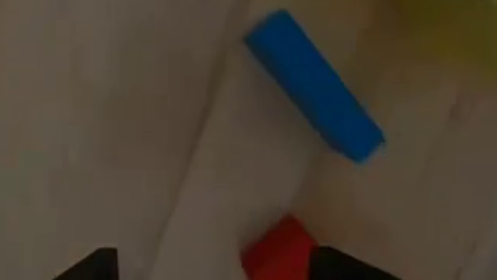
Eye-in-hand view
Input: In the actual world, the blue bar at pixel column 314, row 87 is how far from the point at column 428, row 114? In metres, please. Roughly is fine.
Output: 0.06 metres
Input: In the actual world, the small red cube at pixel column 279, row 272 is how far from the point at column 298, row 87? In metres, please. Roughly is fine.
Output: 0.07 metres
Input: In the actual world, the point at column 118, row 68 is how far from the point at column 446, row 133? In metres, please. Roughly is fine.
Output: 0.14 metres
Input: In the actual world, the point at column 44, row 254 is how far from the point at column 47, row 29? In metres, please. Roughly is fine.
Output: 0.10 metres
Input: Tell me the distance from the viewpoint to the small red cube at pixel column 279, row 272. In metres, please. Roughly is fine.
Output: 0.20 metres
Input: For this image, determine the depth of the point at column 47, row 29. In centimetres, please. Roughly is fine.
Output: 19 centimetres
